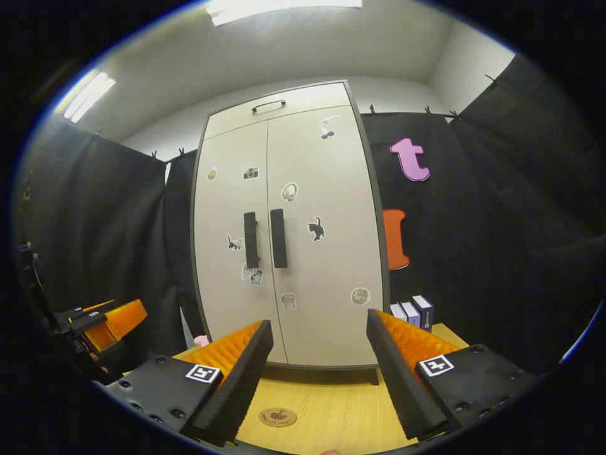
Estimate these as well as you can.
What's the camera's distance to point (403, 313)? 51.8cm
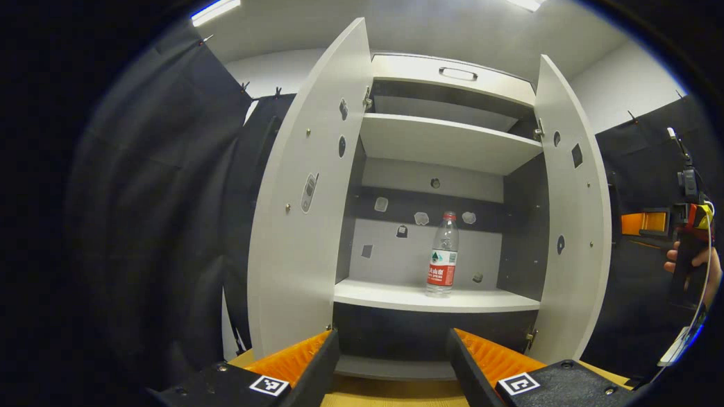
What's the camera's distance to point (359, 216)? 69.8cm
